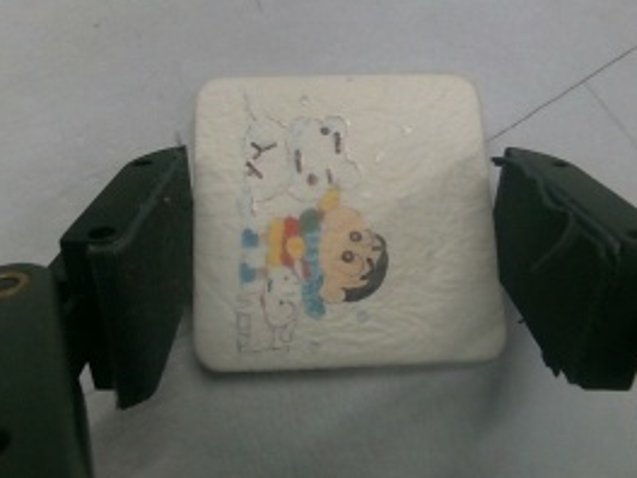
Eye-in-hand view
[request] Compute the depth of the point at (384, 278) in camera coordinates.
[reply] 8.8 cm
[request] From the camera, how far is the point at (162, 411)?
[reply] 9.6 cm
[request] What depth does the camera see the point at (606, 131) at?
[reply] 10.9 cm
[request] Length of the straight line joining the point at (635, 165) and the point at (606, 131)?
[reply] 0.9 cm
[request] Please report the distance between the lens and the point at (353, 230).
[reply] 8.8 cm
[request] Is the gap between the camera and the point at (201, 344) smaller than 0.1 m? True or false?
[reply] true
